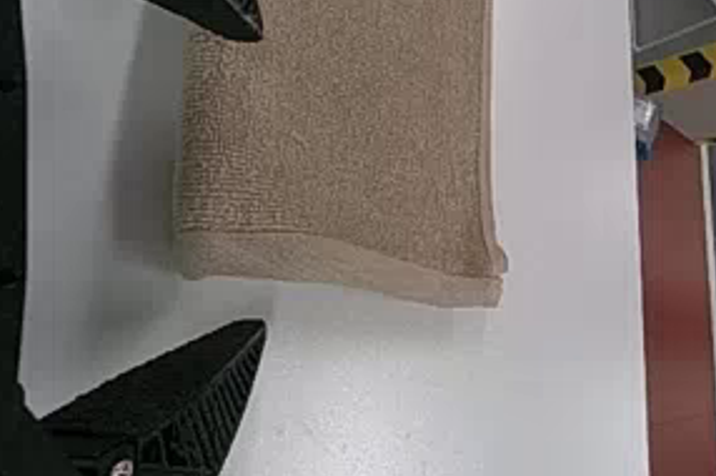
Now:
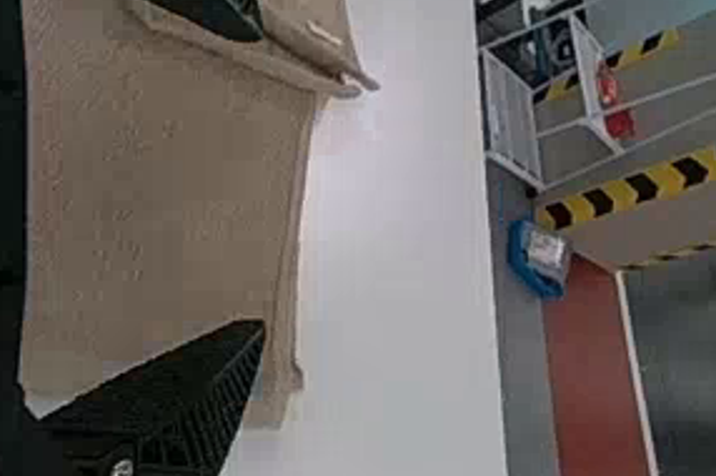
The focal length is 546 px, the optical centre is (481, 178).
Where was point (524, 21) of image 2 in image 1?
out of view
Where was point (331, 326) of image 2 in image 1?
[504, 80]
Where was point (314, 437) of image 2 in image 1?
[494, 170]
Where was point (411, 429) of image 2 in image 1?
[569, 188]
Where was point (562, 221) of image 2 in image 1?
[653, 86]
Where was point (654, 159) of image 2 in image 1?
out of view
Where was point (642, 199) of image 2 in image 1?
out of view
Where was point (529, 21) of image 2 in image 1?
out of view
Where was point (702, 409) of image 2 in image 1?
out of view
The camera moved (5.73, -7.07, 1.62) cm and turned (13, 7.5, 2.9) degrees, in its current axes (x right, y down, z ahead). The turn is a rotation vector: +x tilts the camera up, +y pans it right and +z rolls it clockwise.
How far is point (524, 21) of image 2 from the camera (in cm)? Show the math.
Match in image 1: out of view, so can't triangulate
Depth by eye: about 297.0 cm
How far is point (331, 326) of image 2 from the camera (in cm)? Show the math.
Match in image 1: (504, 80)
Lens distortion: small
Corrected for the turn = (504, 80) rotated by (-13, -7.5, -2.9) degrees = (430, 206)
Parallax in y = 206 - 326 = -120 px
Pixels from centre = 206 - 178 = 28 px
Depth = (focal length * move down - pixels from centre * move ahead) / parallax = (546 * (-7.07) - 28 * 1.62) / (-120) = (-3860.22 - 45.36) / (-120) = -3905.58 / (-120) = 32.5 cm
